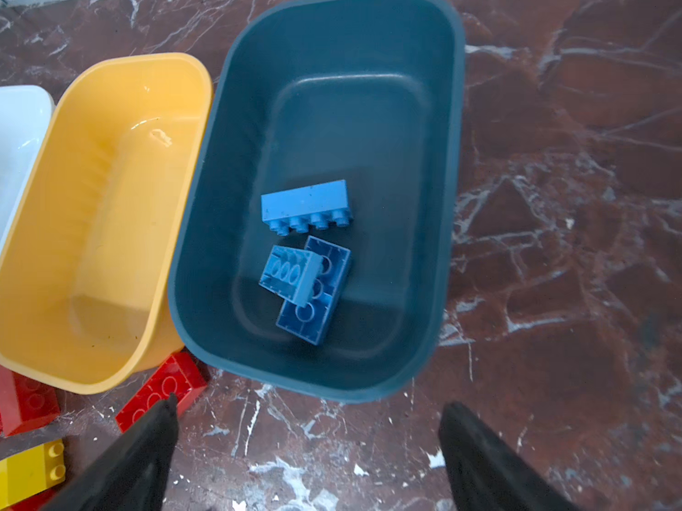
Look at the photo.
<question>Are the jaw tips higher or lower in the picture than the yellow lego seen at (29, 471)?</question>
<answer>Higher</answer>
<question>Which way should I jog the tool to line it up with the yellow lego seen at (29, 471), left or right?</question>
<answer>Left</answer>
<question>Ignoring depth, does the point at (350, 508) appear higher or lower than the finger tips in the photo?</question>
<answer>Lower</answer>
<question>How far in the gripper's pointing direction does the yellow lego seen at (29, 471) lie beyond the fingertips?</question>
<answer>8.1 centimetres</answer>
